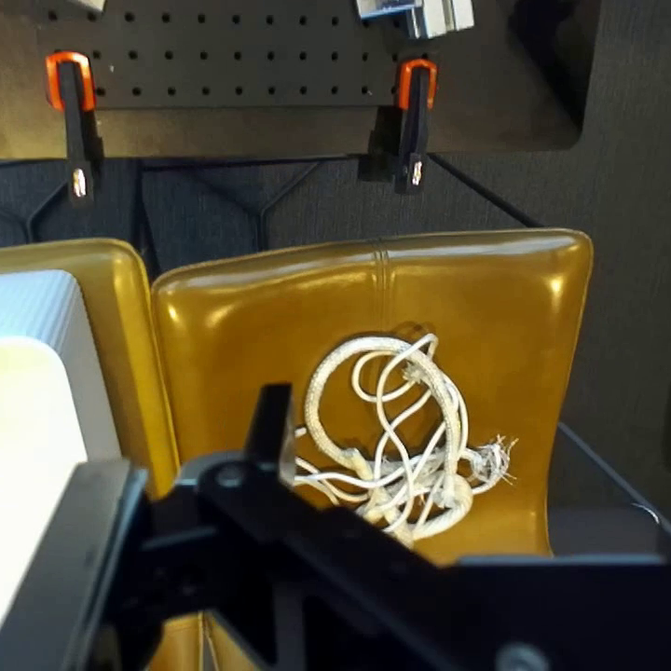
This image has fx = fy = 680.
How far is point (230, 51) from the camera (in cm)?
51.3
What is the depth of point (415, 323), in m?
0.704
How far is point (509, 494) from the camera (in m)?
0.830
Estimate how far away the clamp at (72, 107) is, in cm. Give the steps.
True size ≈ 10.4 cm
Edge pixels: (66, 51), (83, 205)
Size in the image = √((83 − 66)² + (205 − 51)²) = 155 px
Distance = focal length × true size / size in the image = 680 × 10.4 / 155 = 45.6 cm
